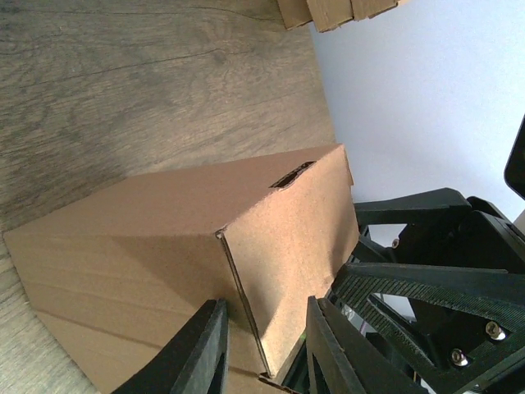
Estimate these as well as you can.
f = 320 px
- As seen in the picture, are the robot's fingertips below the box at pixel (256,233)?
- yes
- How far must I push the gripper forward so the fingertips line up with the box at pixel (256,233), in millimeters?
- 9 mm
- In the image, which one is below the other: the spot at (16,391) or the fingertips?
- the spot at (16,391)
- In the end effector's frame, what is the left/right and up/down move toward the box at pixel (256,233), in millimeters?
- left: 3 mm / up: 24 mm
